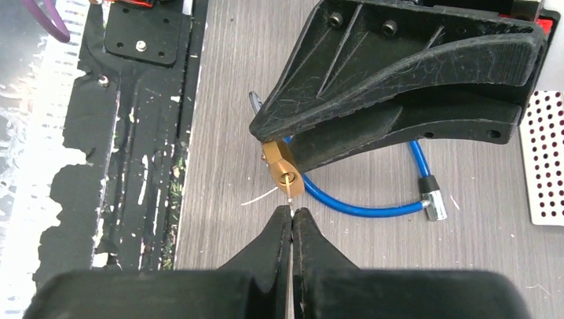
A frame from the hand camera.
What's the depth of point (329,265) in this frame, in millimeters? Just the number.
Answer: 82
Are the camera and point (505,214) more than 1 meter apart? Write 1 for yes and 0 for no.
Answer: 0
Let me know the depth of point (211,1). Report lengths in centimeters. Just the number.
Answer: 41.5
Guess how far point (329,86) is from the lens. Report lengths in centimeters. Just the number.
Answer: 16.0
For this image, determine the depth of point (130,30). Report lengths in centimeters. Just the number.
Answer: 36.7
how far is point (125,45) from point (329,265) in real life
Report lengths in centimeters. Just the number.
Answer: 36.0
